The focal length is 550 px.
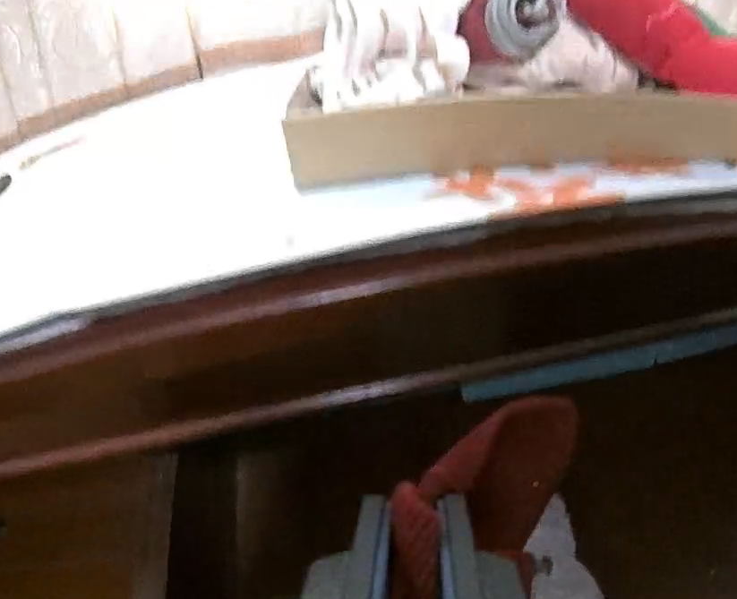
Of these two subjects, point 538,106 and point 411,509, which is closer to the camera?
point 411,509

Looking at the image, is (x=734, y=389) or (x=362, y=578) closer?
(x=362, y=578)

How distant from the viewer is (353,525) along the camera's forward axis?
24.6 centimetres

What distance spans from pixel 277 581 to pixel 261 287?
14.7cm

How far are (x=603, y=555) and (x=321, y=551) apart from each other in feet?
0.430

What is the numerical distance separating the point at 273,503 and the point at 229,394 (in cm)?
11.6

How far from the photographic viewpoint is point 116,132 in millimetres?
428

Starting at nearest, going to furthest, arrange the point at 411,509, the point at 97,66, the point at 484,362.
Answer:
the point at 411,509 < the point at 484,362 < the point at 97,66

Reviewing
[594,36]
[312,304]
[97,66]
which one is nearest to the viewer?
[312,304]

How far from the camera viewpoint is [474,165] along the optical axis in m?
0.205

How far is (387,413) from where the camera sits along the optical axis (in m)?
0.309

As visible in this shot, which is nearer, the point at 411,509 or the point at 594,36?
the point at 411,509

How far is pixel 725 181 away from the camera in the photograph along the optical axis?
0.169m

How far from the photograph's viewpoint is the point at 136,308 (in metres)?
0.154

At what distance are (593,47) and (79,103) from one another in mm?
607

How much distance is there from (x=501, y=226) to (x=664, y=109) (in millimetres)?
100

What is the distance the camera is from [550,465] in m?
0.123

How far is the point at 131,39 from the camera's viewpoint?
57.7 centimetres

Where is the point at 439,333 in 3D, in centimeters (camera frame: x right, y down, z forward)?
(2.2, 1.1, 17.0)

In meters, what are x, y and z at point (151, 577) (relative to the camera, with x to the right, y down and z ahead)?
(-0.073, 0.087, 0.152)

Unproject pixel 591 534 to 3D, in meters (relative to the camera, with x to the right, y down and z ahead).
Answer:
(0.102, 0.106, 0.220)

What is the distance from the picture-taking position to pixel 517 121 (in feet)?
0.639

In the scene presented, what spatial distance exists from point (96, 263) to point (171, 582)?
11.5cm
